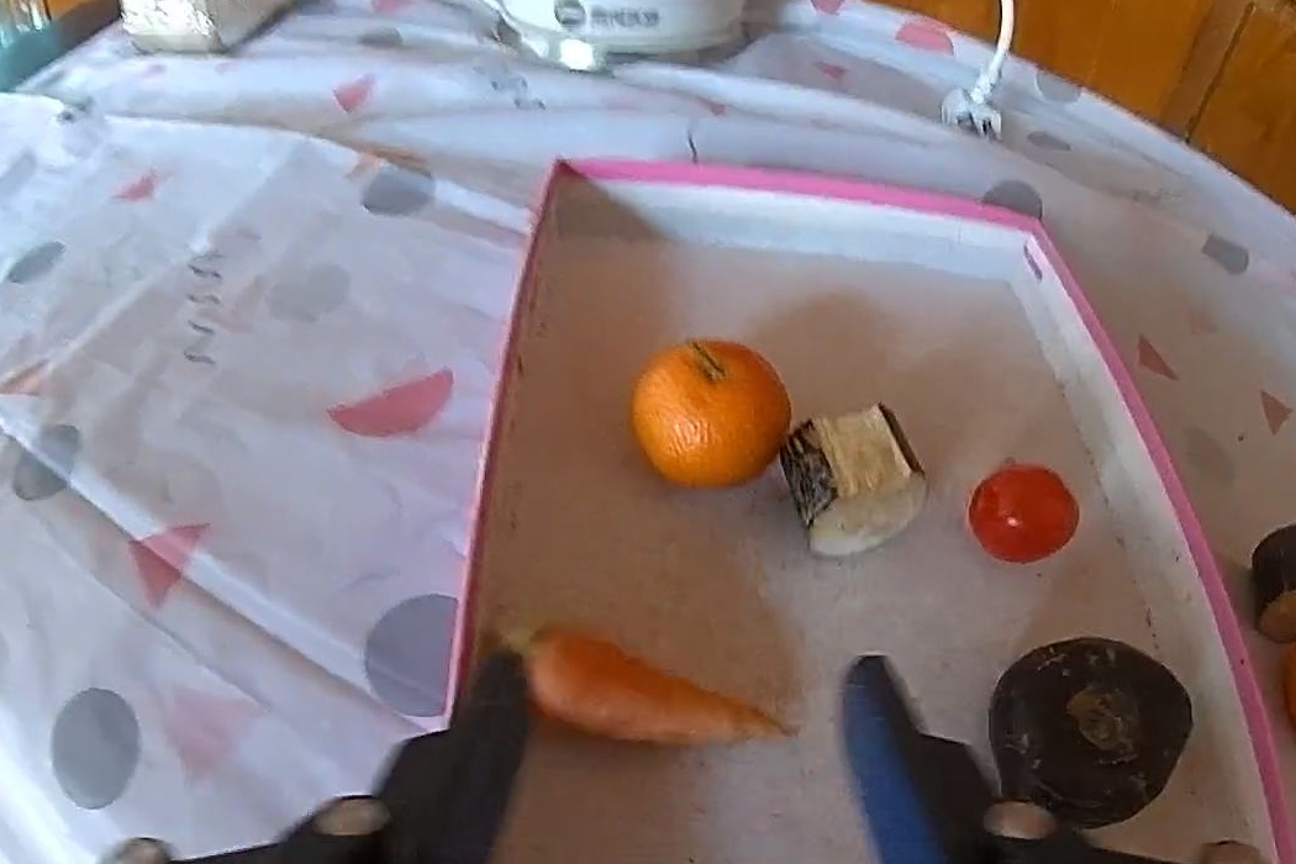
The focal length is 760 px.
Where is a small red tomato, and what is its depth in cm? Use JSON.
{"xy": [1023, 515], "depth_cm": 18.3}
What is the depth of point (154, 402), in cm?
20.2
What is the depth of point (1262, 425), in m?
0.271
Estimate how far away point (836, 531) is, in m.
0.181
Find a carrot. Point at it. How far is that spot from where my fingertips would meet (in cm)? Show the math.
Where the fingertips would meet: pixel (679, 669), depth: about 13.1 cm
Carrot: pixel (643, 691), depth: about 14.9 cm
Ahead = object depth - fingertip depth = 14.9 - 13.1 = 1.8 cm
Right of the fingertips: about -0.7 cm
Down from the fingertips: about 1.0 cm
Total distance = sqrt(ahead^2 + right^2 + down^2) = sqrt(1.8^2 + (-0.7)^2 + 1.0^2) = 2.2 cm
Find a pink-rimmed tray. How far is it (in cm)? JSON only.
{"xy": [784, 183], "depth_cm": 26.1}
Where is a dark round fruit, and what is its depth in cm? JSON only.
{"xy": [1089, 727], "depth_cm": 14.4}
